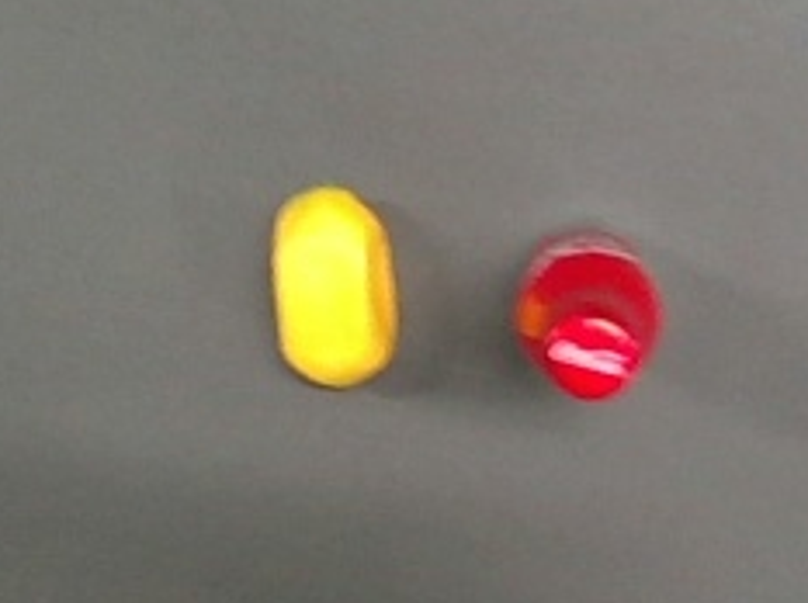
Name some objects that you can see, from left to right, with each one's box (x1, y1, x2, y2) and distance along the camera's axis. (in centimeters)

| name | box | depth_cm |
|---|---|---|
| yellow oval object | [270, 187, 399, 388] | 53.0 |
| red bottle | [517, 232, 662, 402] | 40.2 |

